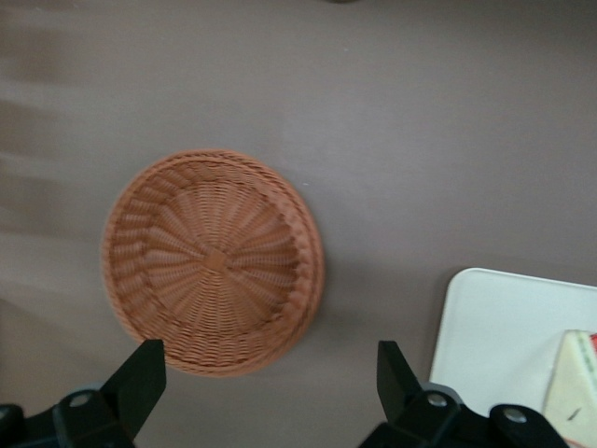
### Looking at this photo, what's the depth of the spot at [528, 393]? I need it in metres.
0.480

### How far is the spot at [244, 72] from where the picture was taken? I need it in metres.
0.488

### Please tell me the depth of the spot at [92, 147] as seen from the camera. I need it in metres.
0.521

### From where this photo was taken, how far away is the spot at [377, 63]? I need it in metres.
0.469

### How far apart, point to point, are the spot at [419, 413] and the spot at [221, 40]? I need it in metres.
0.515

